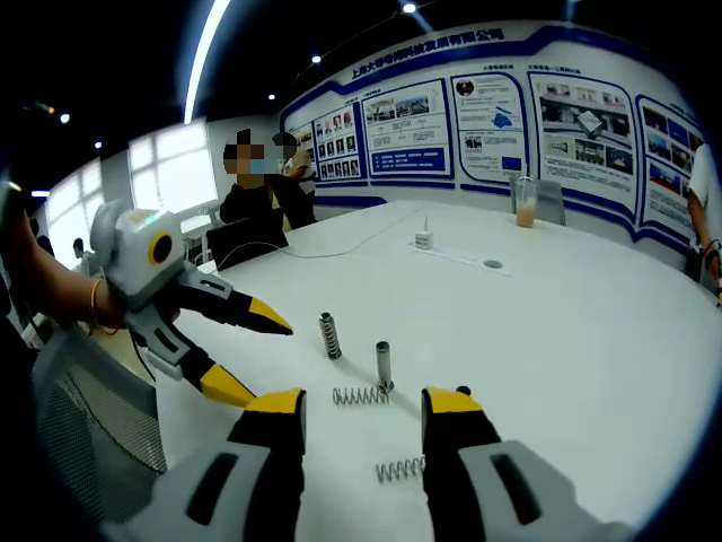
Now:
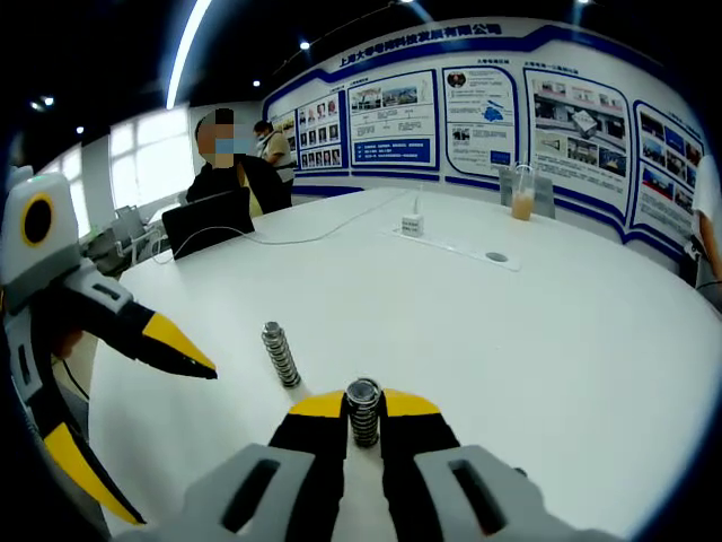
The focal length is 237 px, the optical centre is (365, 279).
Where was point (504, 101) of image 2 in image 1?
[512, 106]
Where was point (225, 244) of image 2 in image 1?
[263, 257]
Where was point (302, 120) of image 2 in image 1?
[320, 132]
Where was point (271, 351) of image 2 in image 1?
[323, 331]
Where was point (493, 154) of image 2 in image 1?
[505, 160]
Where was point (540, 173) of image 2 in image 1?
[550, 177]
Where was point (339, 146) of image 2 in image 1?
[356, 157]
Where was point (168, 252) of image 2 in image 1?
[210, 264]
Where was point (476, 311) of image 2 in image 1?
[467, 308]
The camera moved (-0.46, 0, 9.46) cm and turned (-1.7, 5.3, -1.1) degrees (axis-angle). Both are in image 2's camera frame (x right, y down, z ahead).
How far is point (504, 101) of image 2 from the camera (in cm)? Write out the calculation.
In image 1: (512, 106)
Lens distortion: too large to triangulate
Estimated depth ≈ 127.2 cm
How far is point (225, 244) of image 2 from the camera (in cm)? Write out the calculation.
In image 1: (263, 257)
Lens distortion: too large to triangulate
Estimated depth ≈ 48.6 cm
